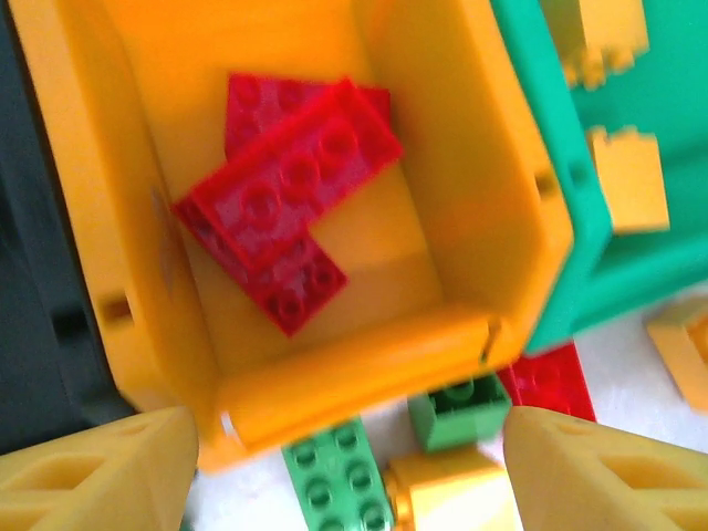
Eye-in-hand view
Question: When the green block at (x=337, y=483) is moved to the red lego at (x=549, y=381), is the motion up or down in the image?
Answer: up

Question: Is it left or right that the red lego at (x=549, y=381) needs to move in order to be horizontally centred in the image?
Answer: left

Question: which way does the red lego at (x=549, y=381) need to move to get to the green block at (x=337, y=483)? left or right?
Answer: left

